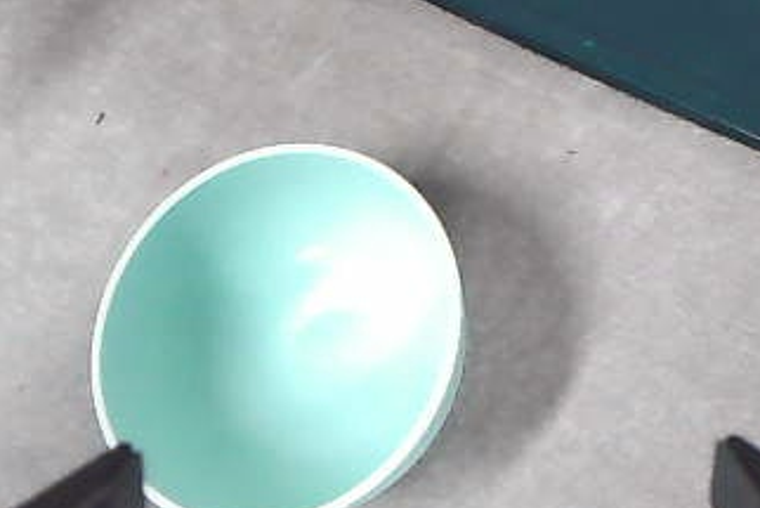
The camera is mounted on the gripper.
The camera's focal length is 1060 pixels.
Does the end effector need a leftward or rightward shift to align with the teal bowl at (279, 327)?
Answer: left
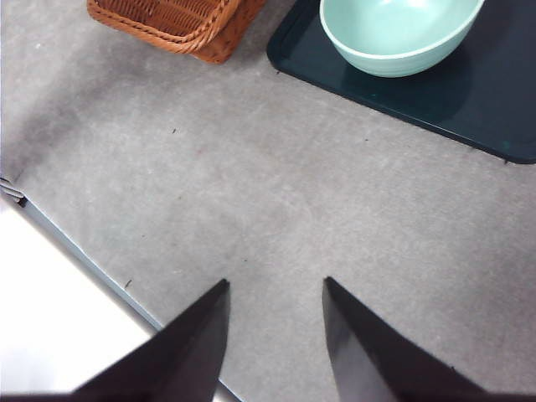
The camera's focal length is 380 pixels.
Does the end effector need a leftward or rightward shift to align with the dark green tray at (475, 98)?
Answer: right
